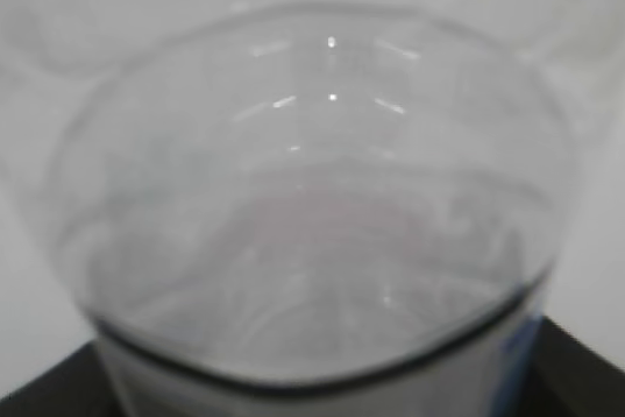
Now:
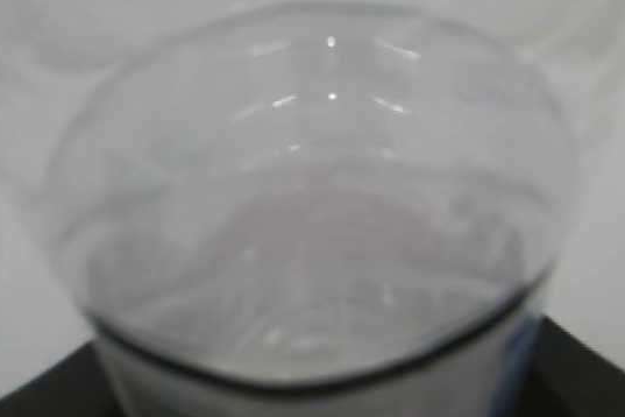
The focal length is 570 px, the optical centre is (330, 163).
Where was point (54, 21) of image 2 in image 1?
[77, 33]
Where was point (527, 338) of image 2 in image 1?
on the gripper
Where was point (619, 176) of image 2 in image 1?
[591, 176]
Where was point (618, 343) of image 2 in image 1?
[583, 319]
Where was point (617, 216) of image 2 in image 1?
[587, 211]
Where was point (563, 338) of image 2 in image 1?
on the gripper
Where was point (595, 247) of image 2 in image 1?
[567, 239]
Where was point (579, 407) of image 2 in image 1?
on the gripper
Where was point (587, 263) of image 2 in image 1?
[559, 253]
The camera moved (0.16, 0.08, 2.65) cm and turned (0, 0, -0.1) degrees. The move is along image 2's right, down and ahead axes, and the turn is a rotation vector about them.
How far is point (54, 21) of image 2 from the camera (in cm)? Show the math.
In image 1: (77, 33)
Lens distortion: small
Corrected for the turn = (77, 33) rotated by (0, 0, 0.1) degrees = (77, 33)
Shift in x = 77 − 54 = 23 px
Pixels from centre = 77 − 330 = -253 px
Depth = (focal length × move right − pixels from centre × move ahead) ÷ shift = (570 × 0.16 − (-253) × 2.65) ÷ 23 = (91.2 − (-670.45)) ÷ 23 = 761.65 ÷ 23 = 33.1 cm
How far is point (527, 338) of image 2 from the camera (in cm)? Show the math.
In image 1: it moves with the camera, so can't triangulate
Estimated depth ≈ 8.7 cm
